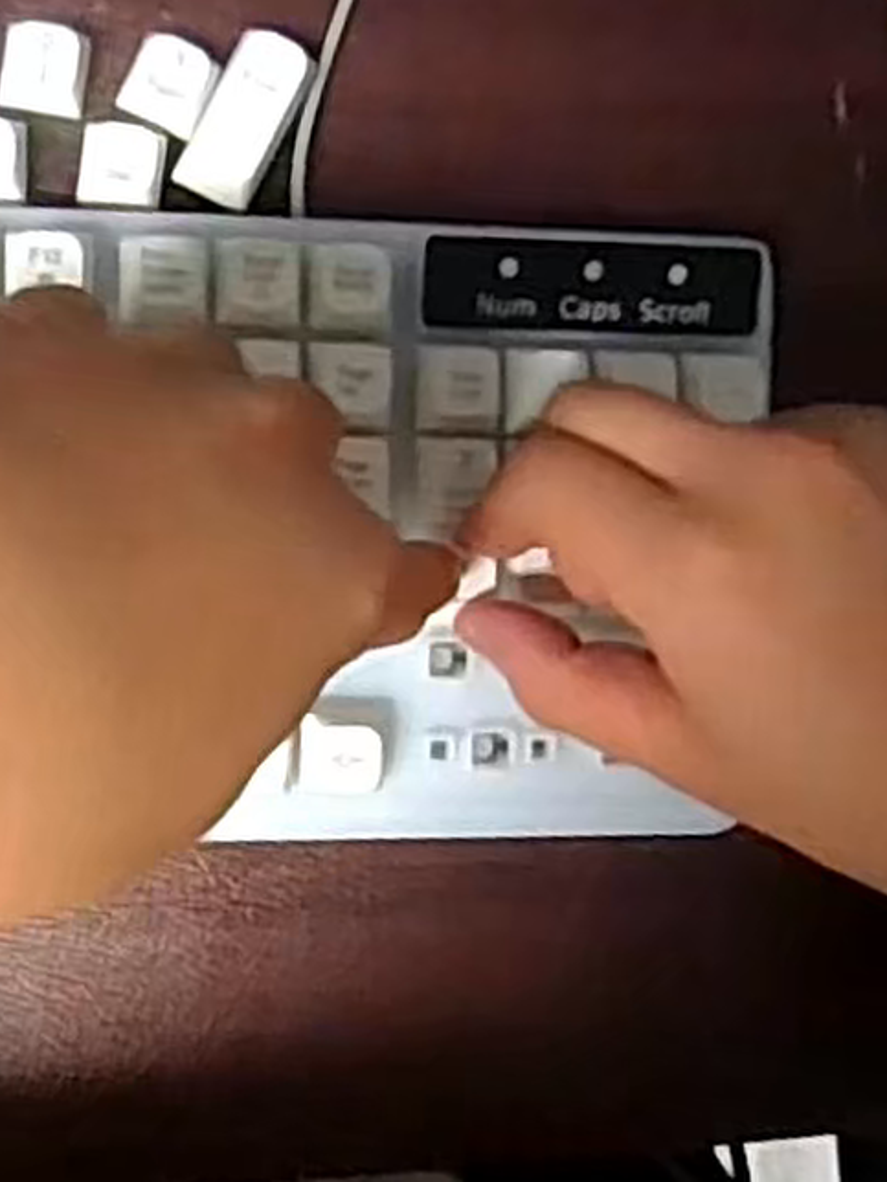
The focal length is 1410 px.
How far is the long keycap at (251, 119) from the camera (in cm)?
29.9
